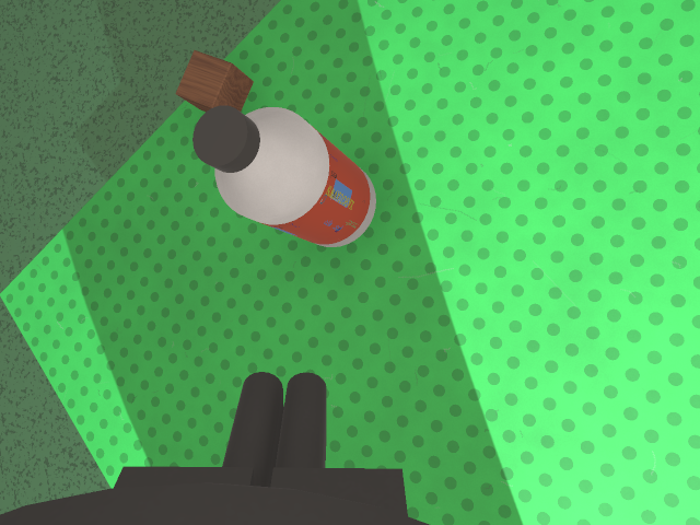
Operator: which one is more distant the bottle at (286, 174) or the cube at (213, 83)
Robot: The cube lies farther out.
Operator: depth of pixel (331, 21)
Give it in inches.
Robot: It's roughly 17.8in from the lens.
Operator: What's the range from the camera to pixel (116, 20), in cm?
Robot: It's 147.1cm away.
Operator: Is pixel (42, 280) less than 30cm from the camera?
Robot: no
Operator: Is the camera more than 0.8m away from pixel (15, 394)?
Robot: yes
